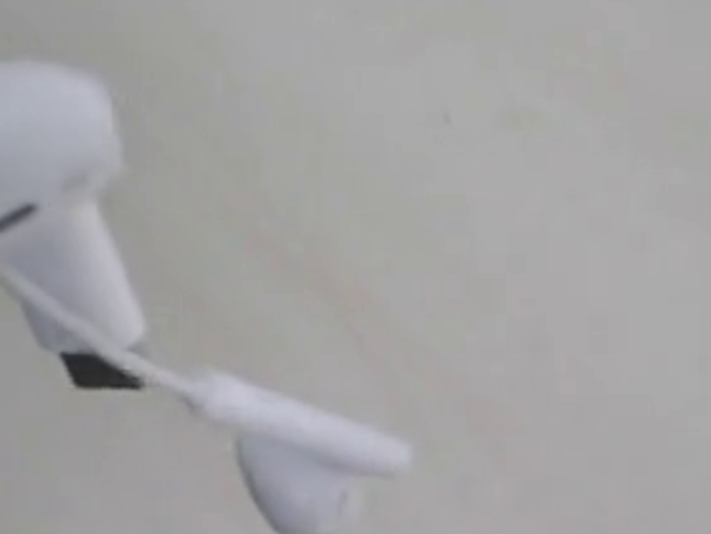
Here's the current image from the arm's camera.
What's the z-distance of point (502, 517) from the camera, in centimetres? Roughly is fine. 26
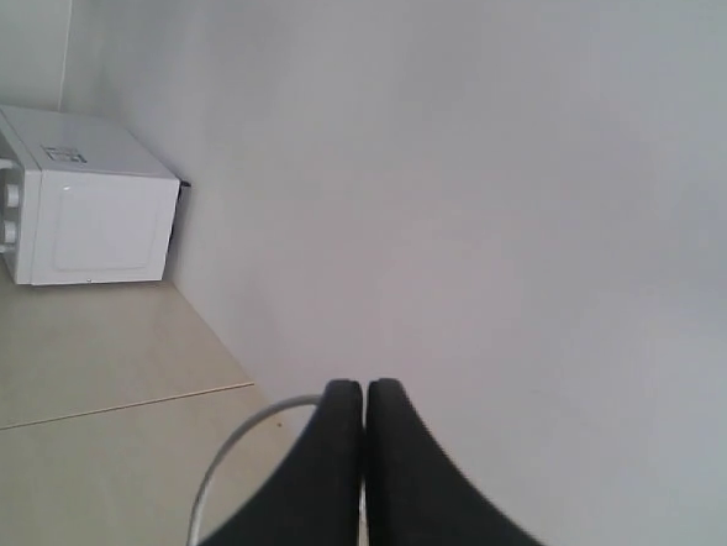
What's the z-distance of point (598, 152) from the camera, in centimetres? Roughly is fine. 59
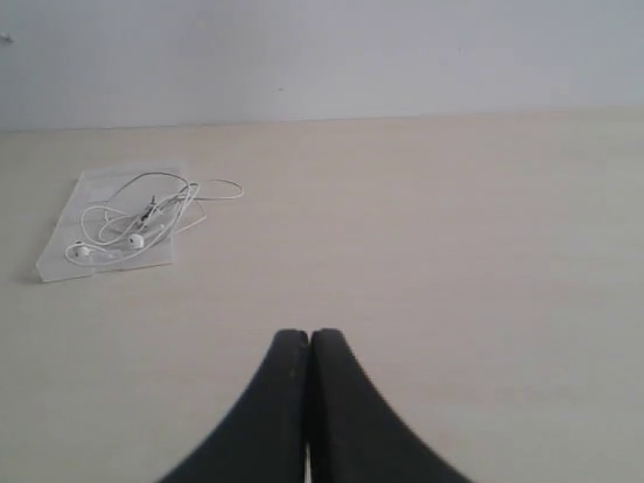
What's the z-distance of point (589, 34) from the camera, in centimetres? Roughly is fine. 63
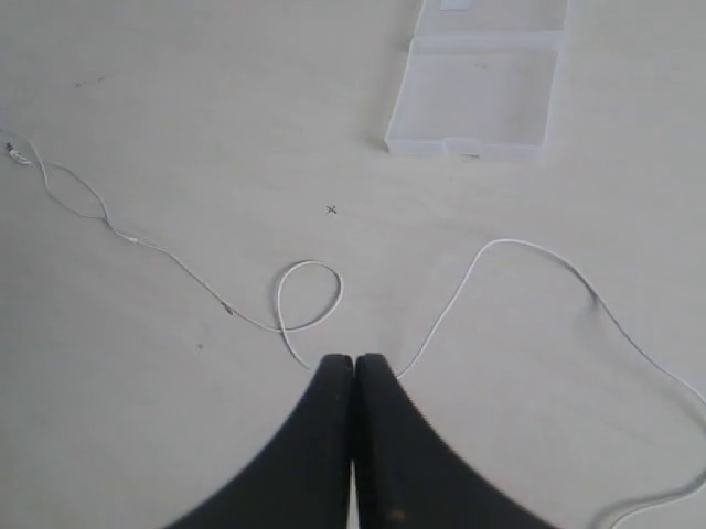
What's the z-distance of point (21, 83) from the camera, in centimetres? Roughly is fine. 57
